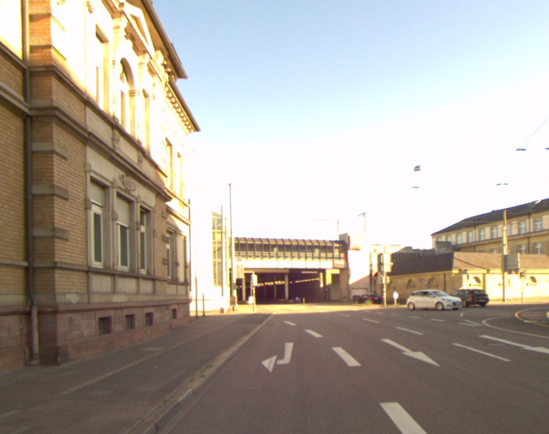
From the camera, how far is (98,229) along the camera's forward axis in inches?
452

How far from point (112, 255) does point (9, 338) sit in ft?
12.7

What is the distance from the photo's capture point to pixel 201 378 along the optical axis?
7680 millimetres

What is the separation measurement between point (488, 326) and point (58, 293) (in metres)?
14.9

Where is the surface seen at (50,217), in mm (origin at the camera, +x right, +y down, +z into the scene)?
(-4414, 76, 8873)

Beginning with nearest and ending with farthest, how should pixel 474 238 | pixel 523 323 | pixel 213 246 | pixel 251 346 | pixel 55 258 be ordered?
pixel 55 258, pixel 251 346, pixel 523 323, pixel 213 246, pixel 474 238

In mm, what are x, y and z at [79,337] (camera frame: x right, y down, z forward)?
(-4287, 2669, 9370)

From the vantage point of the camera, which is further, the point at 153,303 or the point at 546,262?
the point at 546,262

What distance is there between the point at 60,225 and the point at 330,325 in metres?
13.4

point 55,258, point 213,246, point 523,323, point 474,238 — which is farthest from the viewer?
point 474,238

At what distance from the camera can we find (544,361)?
8.51 m

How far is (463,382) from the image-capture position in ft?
22.8

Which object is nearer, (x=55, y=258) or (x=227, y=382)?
(x=227, y=382)

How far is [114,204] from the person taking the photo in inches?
471

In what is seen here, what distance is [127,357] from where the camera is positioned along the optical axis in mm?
10244

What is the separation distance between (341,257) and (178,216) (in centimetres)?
5287

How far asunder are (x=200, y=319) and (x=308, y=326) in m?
8.21

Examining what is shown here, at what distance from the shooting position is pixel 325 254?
6901 cm

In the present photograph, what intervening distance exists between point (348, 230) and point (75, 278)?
64.1 meters

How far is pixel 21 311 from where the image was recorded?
8.43 meters

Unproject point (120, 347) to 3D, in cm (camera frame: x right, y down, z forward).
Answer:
(-408, 347, 1118)

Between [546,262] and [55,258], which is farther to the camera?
[546,262]

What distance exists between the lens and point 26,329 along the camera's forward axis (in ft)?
27.6
